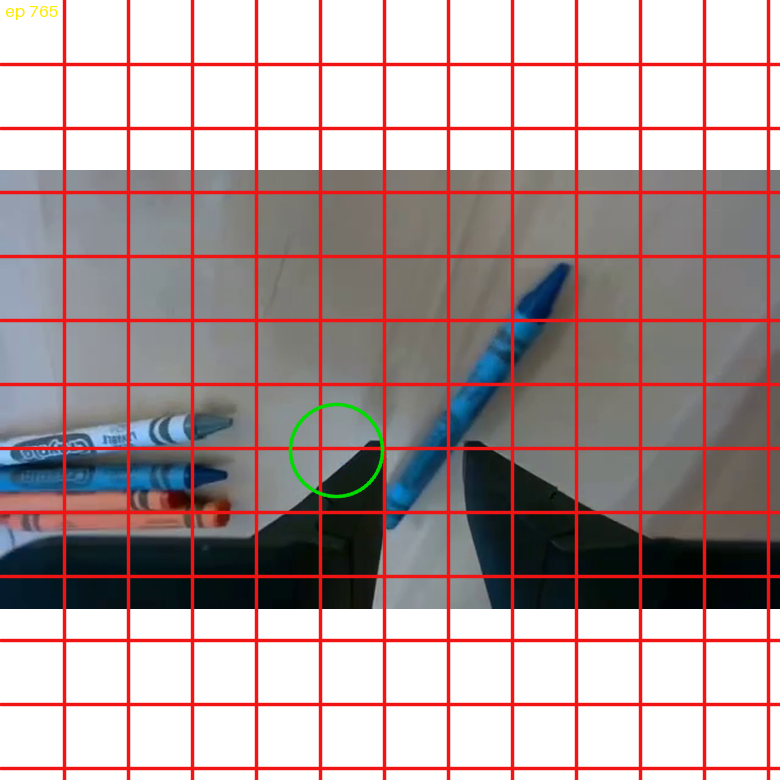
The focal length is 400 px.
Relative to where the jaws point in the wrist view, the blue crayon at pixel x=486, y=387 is 21 mm up.
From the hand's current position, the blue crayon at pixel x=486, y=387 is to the right.
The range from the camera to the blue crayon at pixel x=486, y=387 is 104 mm.
